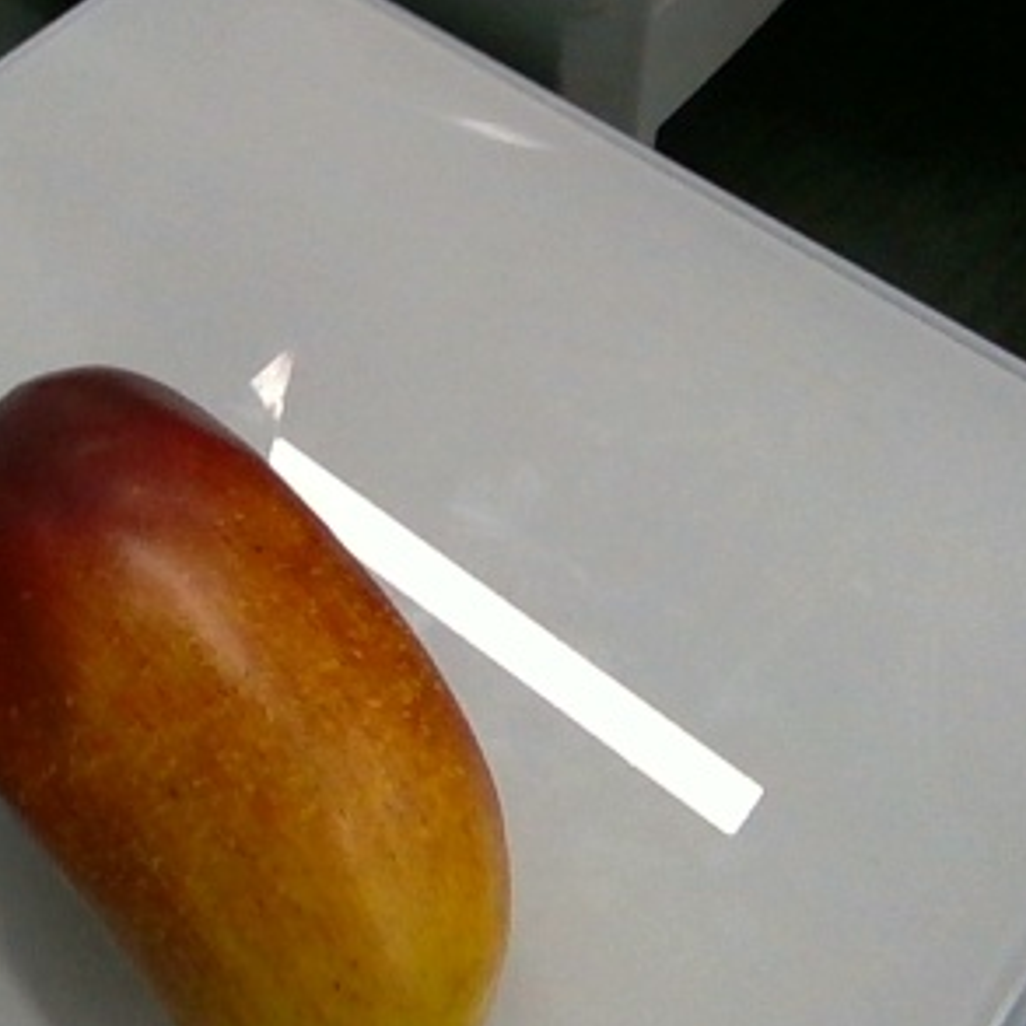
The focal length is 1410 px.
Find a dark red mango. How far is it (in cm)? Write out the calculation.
Location: (215, 733)
Endpoints: (64, 866), (396, 615)
Apparent size = √((396 − 64)² + (866 − 615)²) = 416 px
Physical size ≈ 5.5 cm
Depth = focal length × physical size / apparent size = 1410 × 5.5 / 416 = 18.6 cm
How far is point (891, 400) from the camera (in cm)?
27.4
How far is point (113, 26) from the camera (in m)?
0.341
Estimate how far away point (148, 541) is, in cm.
19.4
